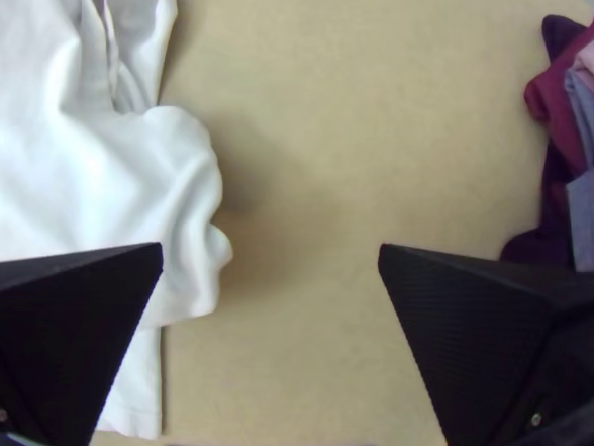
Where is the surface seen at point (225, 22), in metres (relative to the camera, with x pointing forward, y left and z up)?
(0.221, 0.052, 0.146)

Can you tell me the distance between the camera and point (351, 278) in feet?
0.715

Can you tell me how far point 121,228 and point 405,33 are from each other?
0.742 ft

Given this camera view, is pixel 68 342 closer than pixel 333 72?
Yes

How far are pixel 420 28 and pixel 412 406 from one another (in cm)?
27.5

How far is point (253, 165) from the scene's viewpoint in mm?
220

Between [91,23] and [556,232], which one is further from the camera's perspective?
[556,232]

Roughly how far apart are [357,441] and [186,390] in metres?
0.127

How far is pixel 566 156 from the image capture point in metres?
0.185

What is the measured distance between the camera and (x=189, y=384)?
0.719 feet

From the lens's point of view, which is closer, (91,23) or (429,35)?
(91,23)

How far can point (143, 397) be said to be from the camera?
8.44 inches

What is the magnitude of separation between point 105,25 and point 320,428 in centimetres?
30.6

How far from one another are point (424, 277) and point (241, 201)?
154 millimetres

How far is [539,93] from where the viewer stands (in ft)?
0.620

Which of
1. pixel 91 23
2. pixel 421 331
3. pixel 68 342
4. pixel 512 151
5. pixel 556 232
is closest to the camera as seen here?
pixel 68 342

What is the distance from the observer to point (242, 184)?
0.722ft

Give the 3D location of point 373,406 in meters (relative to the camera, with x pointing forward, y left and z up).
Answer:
(0.217, -0.054, -0.131)

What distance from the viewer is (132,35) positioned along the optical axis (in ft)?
0.632

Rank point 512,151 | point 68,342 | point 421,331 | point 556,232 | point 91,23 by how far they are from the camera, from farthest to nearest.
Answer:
point 512,151, point 556,232, point 91,23, point 421,331, point 68,342

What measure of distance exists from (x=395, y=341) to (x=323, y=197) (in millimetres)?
108

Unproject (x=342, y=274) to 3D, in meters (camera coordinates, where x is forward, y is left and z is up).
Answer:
(0.218, -0.029, -0.033)

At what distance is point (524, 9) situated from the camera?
21.7 cm
